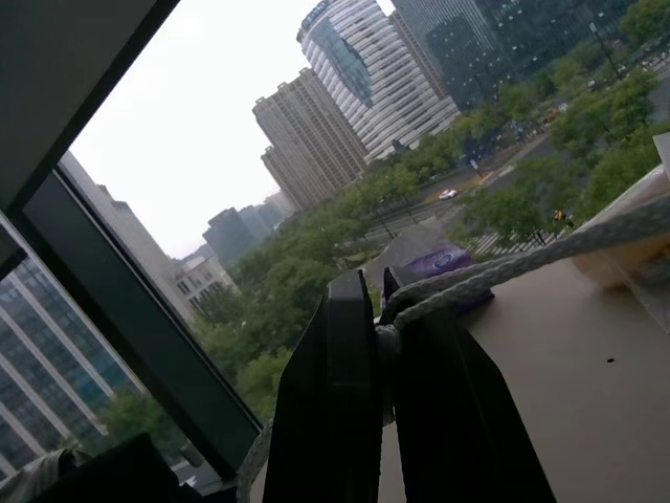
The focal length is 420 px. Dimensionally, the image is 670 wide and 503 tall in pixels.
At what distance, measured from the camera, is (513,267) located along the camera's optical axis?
76 millimetres

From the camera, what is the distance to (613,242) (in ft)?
0.253

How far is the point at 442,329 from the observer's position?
0.069m

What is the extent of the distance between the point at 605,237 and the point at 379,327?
0.157 feet

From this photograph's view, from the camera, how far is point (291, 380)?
6.8 centimetres

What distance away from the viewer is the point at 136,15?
35.86 inches

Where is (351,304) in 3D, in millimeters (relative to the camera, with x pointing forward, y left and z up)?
(74, -3, -9)

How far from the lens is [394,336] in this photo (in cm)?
7.5

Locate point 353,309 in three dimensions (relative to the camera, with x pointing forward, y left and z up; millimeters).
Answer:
(73, -3, -10)

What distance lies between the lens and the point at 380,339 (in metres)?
0.075

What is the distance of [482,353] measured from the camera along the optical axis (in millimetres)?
69

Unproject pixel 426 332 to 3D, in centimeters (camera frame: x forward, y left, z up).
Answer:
(6.9, -1.5, -1.3)

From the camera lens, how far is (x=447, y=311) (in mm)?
73
